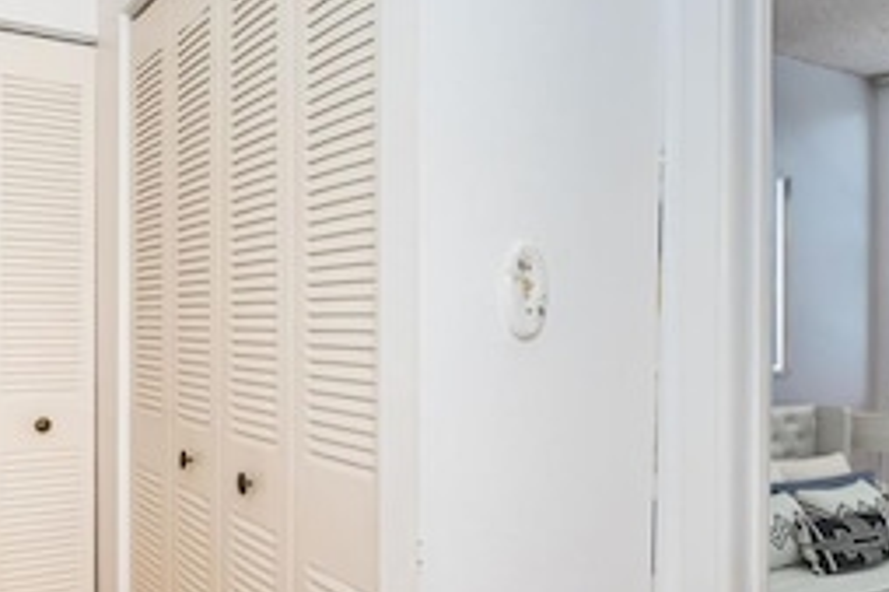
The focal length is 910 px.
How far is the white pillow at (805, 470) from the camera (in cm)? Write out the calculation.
Endpoints: (768, 473), (851, 464)
Real size ≈ 32.6 cm
Apparent size = √((851 - 768)² + (473 - 464)²) = 83 px
Depth = focal length · real size / apparent size = 910 · 32.6 / 83 = 357.4 cm
